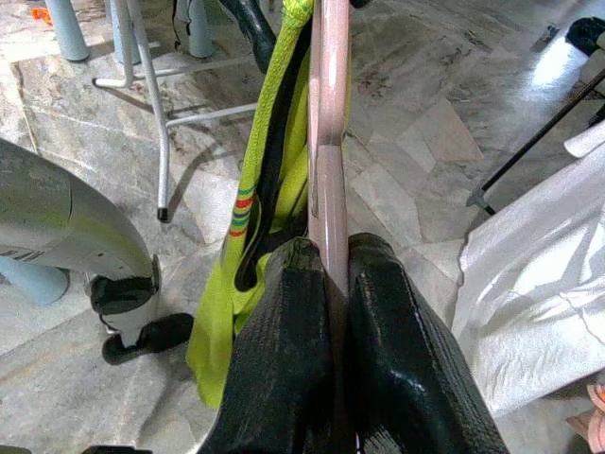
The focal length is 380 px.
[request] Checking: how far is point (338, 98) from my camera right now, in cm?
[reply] Looks like 8.2cm.
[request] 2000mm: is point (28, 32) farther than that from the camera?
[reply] no
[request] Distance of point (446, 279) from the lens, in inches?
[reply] Roughly 40.1in from the viewpoint.
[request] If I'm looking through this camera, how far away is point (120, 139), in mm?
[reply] The depth is 1106mm.
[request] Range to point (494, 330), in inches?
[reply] I'd say 27.9in.
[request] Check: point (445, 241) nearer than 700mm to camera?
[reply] no
